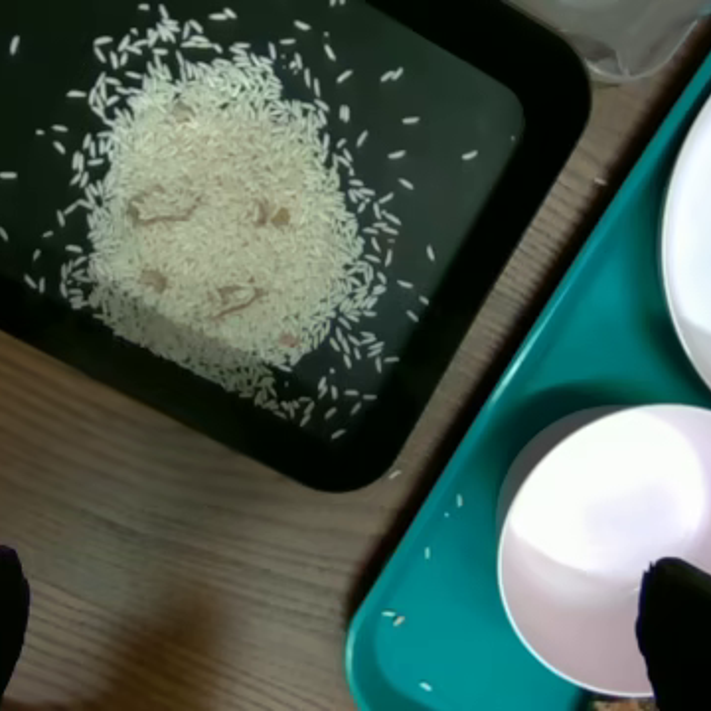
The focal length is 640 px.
From fingertips to the black tray at (x=480, y=129), what's the distance?
219mm.
Measure the sideways offset of the rice at (x=220, y=236) from the jaws.
Left 46mm.
Give the along-axis distance from the fingertip plane to the rice at (x=220, y=236).
181mm.
